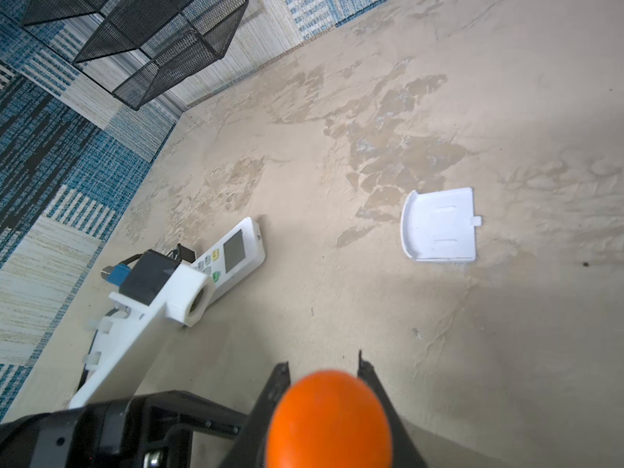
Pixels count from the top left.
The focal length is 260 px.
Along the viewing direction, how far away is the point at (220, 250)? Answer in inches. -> approximately 11.0 inches
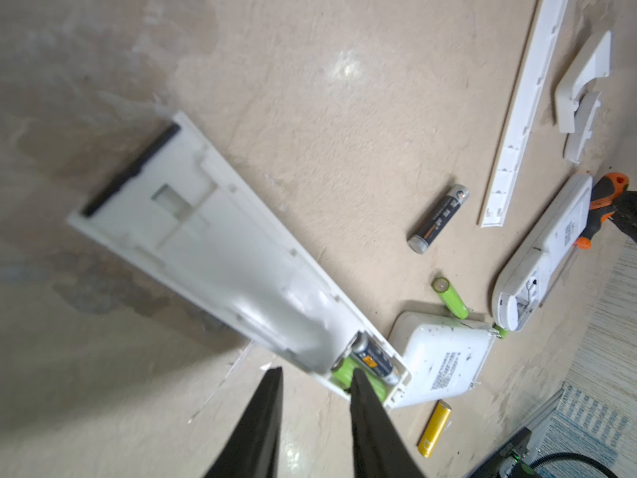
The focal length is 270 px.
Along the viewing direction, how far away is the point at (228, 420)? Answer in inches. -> approximately 4.4 inches
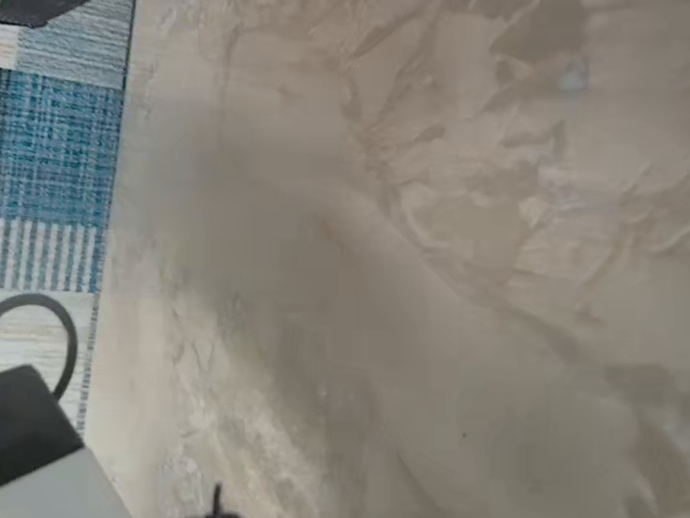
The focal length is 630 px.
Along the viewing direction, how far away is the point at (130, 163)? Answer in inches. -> approximately 20.0 inches
